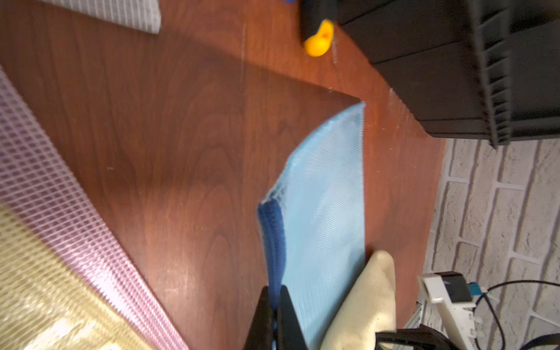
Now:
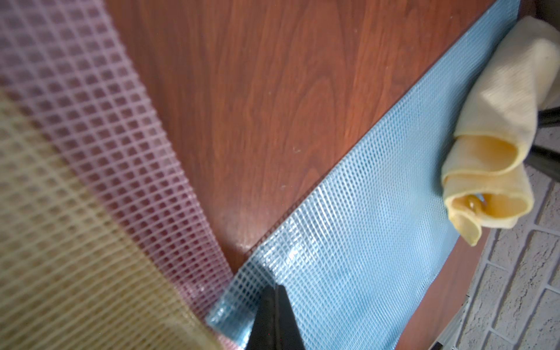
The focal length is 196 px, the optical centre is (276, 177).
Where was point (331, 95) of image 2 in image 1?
[227, 188]
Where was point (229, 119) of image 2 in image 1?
[156, 218]
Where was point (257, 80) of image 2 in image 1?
[173, 194]
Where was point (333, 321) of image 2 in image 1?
hidden
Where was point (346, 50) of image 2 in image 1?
[234, 162]
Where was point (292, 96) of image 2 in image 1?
[198, 195]
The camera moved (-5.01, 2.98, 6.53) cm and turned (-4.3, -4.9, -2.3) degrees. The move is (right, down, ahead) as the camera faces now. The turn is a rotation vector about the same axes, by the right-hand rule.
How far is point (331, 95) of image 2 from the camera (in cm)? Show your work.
Same point in image 1: (227, 188)
Lens distortion: small
Corrected for the turn = (227, 188) rotated by (4.3, 4.9, 2.3) degrees = (244, 172)
Shift in x = 244 - 331 = -87 px
Pixels from centre = 244 - 276 = -32 px
Depth = (focal length · move right - pixels from centre · move ahead) / shift = (196 · (-5.01) - (-32) · 6.53) / (-87) = (-981.96 - (-208.96)) / (-87) = -773 / (-87) = 8.9 cm
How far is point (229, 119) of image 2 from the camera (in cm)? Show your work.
Same point in image 1: (156, 218)
Lens distortion: small
Corrected for the turn = (156, 218) rotated by (4.3, 4.9, 2.3) degrees = (178, 197)
Shift in y = 197 - 119 = 78 px
Pixels from centre = 197 - 177 = 20 px
Depth = (focal length · move down - pixels from centre · move ahead) / shift = (196 · 2.98 - 20 · 6.53) / 78 = (584.08 - 130.6) / 78 = 453.48 / 78 = 5.8 cm
